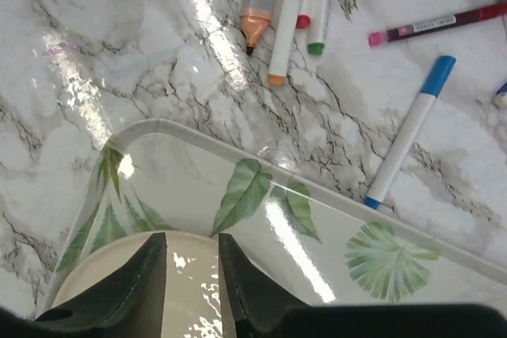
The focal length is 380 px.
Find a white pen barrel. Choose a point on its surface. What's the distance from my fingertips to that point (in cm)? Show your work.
Where the fingertips would meet: pixel (192, 242), depth: about 14.9 cm
White pen barrel: pixel (423, 101), depth: about 27.7 cm
Forward = object depth - fingertip depth = 27.7 - 14.9 = 12.8 cm
Right of the fingertips: about 16.6 cm
Down from the fingertips: about -8.7 cm
Straight-line distance = sqrt(forward^2 + right^2 + down^2) = sqrt(12.8^2 + 16.6^2 + (-8.7)^2) = 22.7 cm
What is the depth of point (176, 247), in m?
0.294
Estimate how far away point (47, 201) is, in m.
0.311
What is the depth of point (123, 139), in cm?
28.9
